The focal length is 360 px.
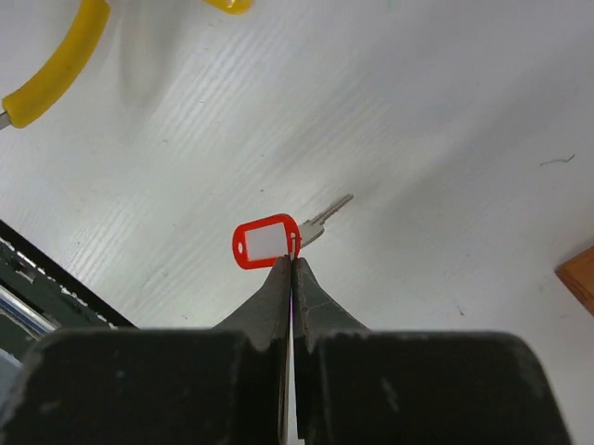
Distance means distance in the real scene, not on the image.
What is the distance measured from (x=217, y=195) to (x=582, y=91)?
214 mm

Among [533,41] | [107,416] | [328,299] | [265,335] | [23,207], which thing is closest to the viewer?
[107,416]

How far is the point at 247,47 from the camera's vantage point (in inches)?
7.99

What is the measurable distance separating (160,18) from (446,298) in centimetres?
24.8

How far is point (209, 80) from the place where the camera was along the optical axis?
0.701 ft

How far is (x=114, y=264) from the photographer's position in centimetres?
28.1

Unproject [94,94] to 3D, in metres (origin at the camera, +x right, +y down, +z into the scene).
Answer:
(-0.129, -0.083, 0.228)

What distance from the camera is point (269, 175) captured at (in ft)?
0.76

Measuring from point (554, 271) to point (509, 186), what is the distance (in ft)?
0.21

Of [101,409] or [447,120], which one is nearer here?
[101,409]

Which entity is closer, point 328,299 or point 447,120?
point 328,299

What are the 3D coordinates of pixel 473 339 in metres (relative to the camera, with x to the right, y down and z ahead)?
(0.016, 0.011, 0.033)

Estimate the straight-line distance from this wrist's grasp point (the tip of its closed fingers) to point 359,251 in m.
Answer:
0.10

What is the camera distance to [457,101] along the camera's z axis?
0.643ft

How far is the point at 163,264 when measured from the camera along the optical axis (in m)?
0.27

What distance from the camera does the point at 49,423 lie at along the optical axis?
0.095 ft

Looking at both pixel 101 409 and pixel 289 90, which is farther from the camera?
pixel 289 90

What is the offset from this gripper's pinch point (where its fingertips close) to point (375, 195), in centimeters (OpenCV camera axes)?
(5.0, -3.4, 7.5)

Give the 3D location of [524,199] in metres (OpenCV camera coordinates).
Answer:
(0.133, -0.014, 0.210)

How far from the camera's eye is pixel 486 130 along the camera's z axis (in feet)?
0.65

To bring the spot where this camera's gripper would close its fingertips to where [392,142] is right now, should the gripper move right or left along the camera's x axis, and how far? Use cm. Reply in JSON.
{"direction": "right", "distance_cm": 5.7}

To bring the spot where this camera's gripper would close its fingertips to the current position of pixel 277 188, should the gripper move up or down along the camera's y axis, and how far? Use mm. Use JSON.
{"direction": "up", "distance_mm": 39}

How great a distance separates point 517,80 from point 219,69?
0.16 meters

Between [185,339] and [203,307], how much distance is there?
0.26m

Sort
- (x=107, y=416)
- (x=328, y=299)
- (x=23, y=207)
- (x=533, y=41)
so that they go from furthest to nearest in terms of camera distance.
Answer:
(x=23, y=207), (x=533, y=41), (x=328, y=299), (x=107, y=416)

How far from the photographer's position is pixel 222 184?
238 millimetres

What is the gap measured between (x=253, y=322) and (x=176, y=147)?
181 mm
